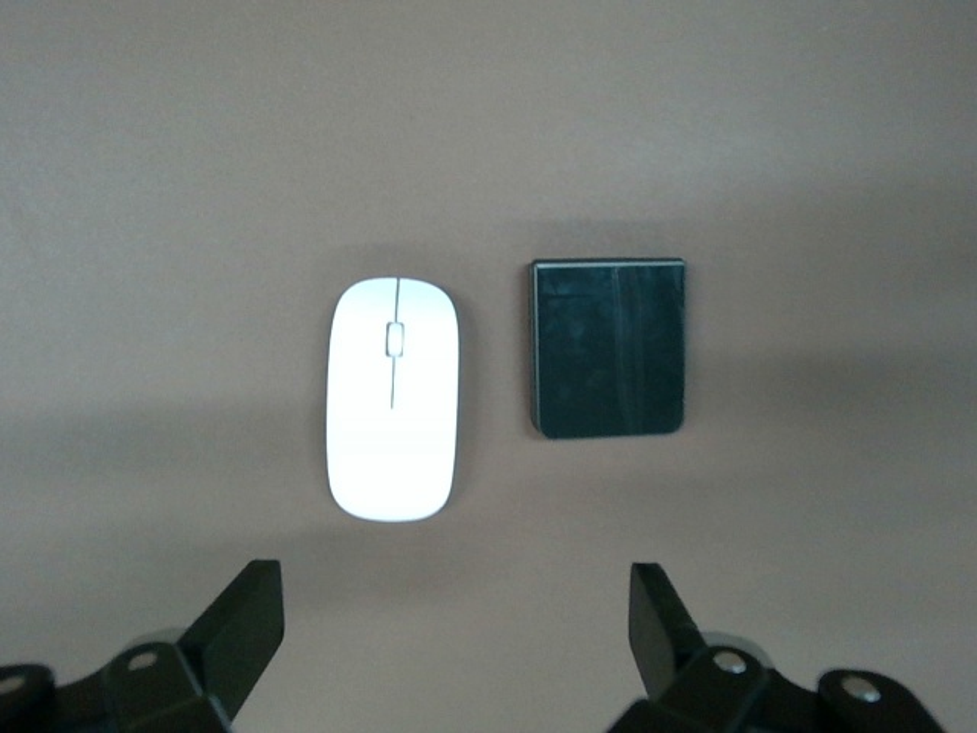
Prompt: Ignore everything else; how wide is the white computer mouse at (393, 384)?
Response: 2.2 inches wide.

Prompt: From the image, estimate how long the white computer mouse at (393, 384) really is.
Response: About 4.3 inches, I think.

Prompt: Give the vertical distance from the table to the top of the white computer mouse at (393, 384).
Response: It reaches 0.9 inches.

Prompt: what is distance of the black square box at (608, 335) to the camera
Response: That's 10.8 inches.

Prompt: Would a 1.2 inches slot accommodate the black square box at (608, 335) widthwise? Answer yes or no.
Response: No

